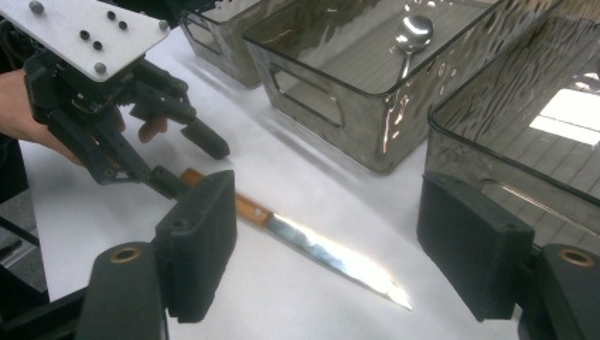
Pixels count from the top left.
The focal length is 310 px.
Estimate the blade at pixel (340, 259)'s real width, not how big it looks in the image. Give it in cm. about 1.5 cm
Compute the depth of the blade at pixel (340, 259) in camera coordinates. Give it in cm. about 19.8 cm
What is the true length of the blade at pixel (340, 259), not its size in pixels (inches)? about 4.0 in
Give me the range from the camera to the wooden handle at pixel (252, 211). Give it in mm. about 232 mm
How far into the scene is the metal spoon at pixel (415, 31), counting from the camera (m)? about 0.300 m
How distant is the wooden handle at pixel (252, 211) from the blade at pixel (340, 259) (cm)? about 7.5 cm
